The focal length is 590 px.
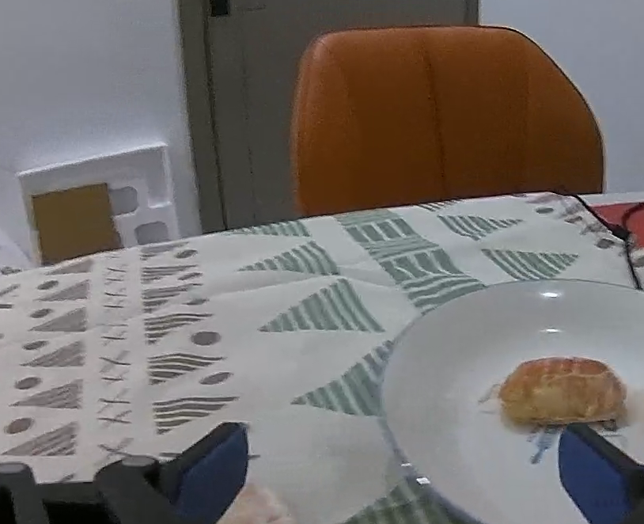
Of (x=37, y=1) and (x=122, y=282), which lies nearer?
(x=122, y=282)

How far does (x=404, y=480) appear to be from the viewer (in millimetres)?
257

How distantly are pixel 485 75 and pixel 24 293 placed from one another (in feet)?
2.209

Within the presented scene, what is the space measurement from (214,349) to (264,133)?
1.403 m

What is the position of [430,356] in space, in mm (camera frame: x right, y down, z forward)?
(56, 49, 298)

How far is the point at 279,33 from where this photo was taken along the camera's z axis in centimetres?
158.6

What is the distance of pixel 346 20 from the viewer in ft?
5.270

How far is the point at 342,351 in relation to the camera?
0.352 metres

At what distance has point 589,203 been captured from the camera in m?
0.574

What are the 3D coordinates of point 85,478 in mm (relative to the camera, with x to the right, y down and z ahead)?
(-120, 103, 261)

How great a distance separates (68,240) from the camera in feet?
5.303

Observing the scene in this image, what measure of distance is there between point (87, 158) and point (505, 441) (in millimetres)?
1567

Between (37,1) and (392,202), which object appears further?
(37,1)

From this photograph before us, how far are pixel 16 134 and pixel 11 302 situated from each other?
1311mm

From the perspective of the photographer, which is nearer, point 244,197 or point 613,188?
point 613,188

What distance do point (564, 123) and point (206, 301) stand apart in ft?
2.046

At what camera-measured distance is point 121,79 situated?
1.541 m

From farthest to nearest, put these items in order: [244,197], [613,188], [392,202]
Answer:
1. [244,197]
2. [613,188]
3. [392,202]

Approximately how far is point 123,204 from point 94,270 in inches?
49.03

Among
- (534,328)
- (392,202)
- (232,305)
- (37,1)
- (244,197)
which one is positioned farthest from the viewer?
(244,197)

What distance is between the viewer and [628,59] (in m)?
1.074

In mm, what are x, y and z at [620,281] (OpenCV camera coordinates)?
(222, 13, 400)

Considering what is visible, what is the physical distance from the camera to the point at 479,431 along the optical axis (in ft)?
0.903
